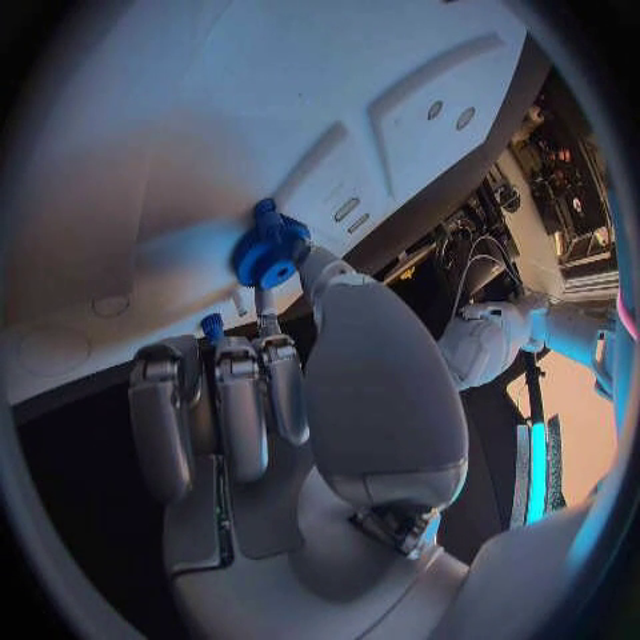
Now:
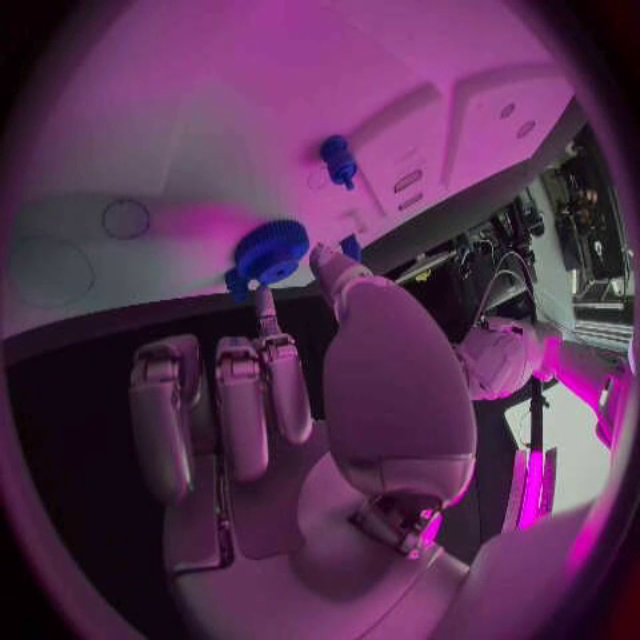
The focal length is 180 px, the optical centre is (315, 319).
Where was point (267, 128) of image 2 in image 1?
[202, 218]
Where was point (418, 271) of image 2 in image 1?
[402, 269]
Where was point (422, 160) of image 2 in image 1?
[351, 190]
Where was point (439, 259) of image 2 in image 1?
[420, 254]
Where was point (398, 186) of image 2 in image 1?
[338, 215]
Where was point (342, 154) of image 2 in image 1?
[269, 215]
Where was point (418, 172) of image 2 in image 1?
[354, 199]
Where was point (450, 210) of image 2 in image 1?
[410, 213]
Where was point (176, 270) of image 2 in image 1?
[159, 327]
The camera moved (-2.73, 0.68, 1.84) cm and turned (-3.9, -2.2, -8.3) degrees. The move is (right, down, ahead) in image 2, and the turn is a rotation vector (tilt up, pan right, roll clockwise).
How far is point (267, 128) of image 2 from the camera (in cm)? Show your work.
In image 1: (202, 218)
Lens distortion: too large to triangulate
Depth ≈ 5.2 cm
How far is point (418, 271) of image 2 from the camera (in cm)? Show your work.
In image 1: (402, 269)
Lens distortion: too large to triangulate
Depth ≈ 137.7 cm
